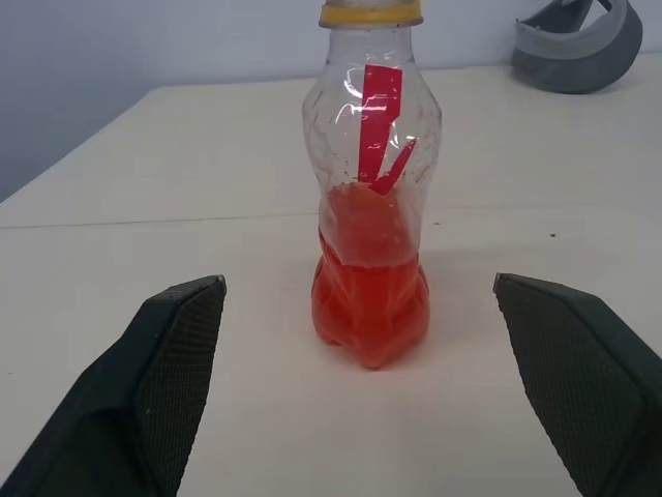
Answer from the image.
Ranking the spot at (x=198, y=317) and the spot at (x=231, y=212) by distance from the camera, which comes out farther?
The spot at (x=231, y=212)
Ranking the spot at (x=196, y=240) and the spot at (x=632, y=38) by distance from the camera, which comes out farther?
The spot at (x=632, y=38)
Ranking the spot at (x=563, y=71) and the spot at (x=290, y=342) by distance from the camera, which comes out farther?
The spot at (x=563, y=71)
